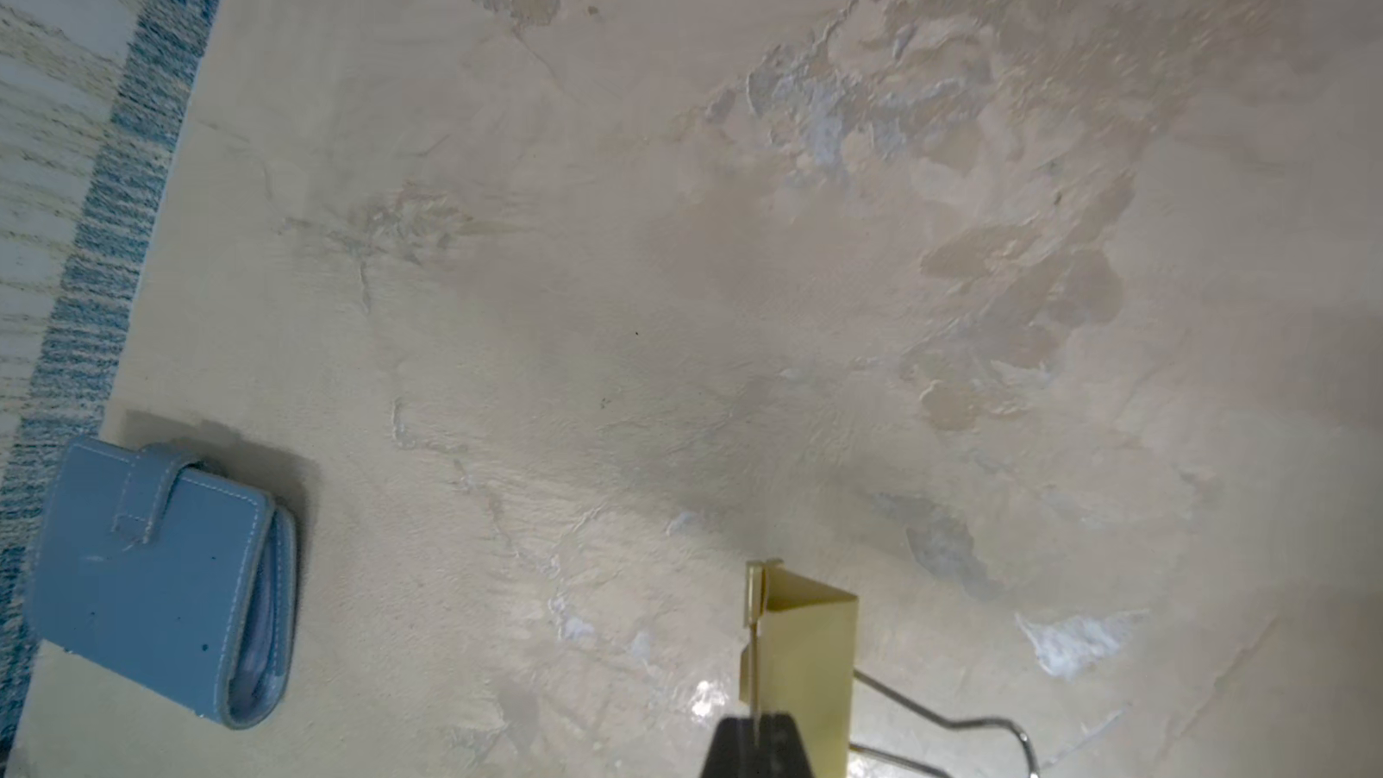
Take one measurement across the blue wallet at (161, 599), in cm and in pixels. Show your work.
Physical span ≈ 7.5 cm
Edge pixels: (124, 676), (221, 476)
Apparent span = √((221 - 124)² + (676 - 476)²) = 222 px
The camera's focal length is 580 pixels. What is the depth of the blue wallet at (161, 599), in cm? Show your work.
Distance = focal length · physical span / apparent span = 580 · 7.5 / 222 = 19.6 cm
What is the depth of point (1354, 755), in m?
0.129
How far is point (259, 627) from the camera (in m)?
0.197
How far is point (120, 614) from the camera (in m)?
0.196
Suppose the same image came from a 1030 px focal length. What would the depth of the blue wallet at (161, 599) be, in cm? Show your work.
Distance = focal length · physical span / apparent span = 1030 · 7.5 / 222 = 34.8 cm
